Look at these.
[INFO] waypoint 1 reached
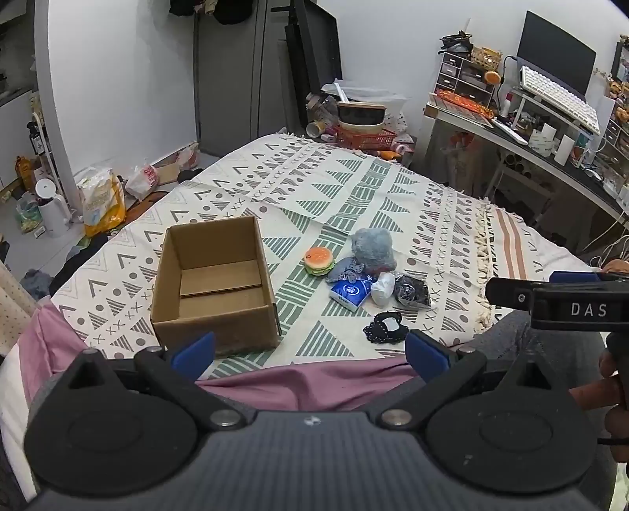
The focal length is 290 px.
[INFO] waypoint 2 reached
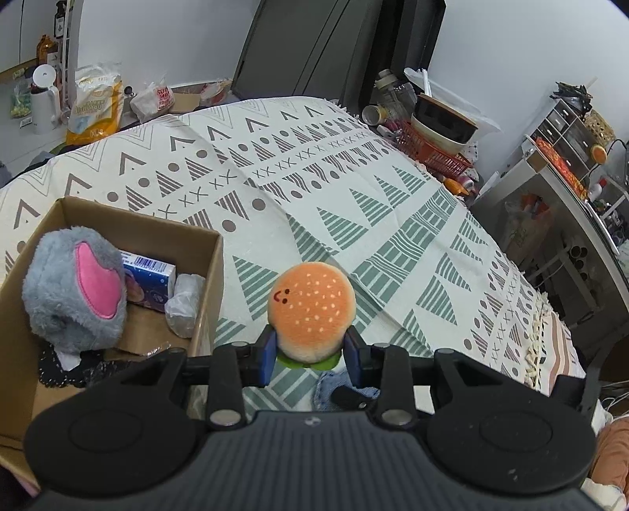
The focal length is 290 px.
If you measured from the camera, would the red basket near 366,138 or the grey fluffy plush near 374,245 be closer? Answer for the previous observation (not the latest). The grey fluffy plush.
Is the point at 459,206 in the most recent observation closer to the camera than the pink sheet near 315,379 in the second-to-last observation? No.
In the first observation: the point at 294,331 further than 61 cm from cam No.
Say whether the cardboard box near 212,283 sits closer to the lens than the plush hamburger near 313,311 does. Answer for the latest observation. No.
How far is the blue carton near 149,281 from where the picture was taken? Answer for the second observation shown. 20.4 cm.
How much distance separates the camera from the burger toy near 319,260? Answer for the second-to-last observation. 48.4 cm.
